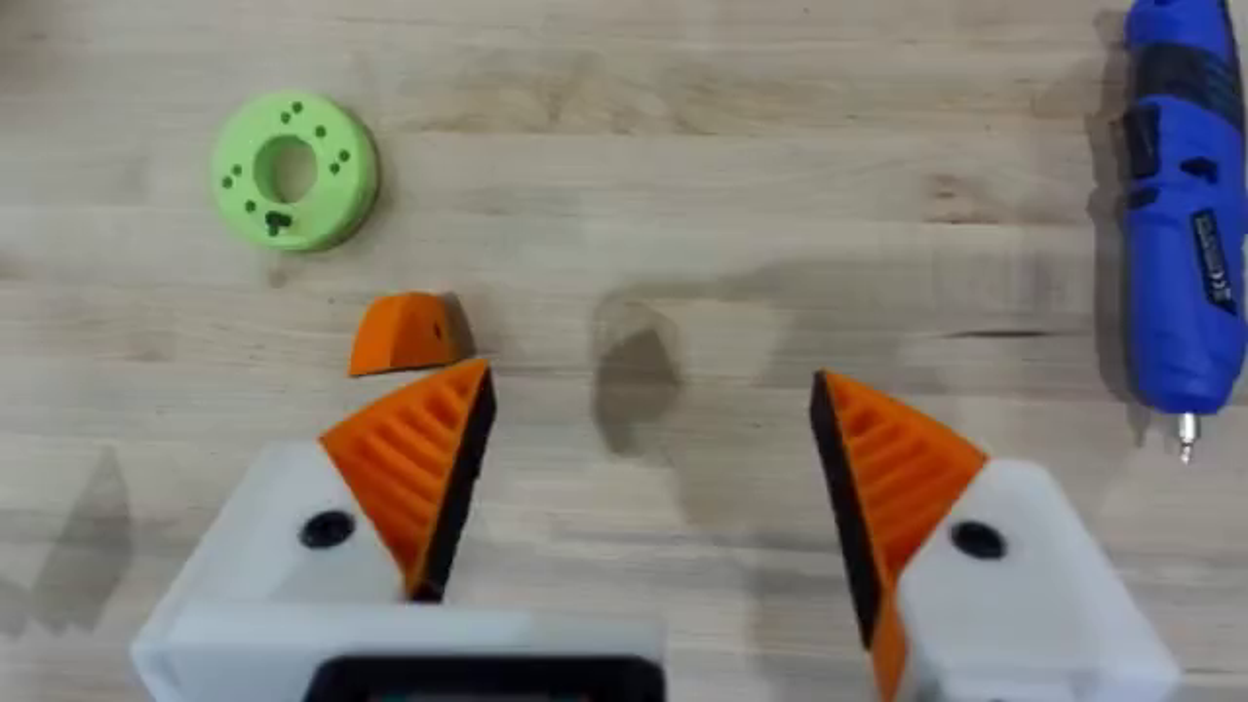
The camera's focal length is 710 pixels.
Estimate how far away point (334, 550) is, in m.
0.140
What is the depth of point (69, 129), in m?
0.423
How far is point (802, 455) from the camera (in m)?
0.389
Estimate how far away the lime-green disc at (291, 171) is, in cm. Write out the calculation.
Actual size ~ 9.1 cm
Edge pixels: (213, 171), (377, 171)
Apparent size = 377 - 213 = 164 px
Depth = focal length * actual size / apparent size = 710 * 9.1 / 164 = 39.4 cm
